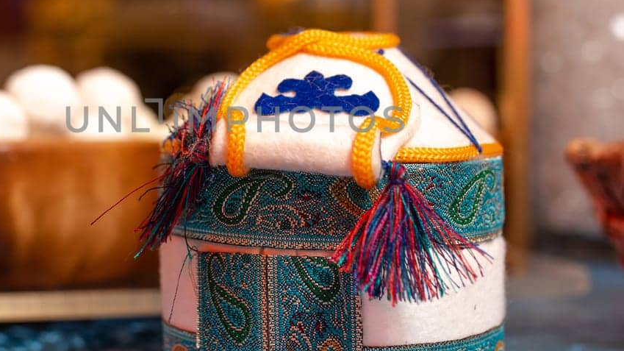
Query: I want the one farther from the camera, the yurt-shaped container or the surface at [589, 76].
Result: When the yurt-shaped container and the surface at [589, 76] are compared by camera distance, the farther is the surface at [589, 76].
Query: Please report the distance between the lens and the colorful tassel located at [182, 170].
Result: The colorful tassel located at [182, 170] appears at a camera distance of 62.3cm.
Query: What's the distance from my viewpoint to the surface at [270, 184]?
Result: The camera's distance to the surface at [270, 184] comes out to 60.6cm.
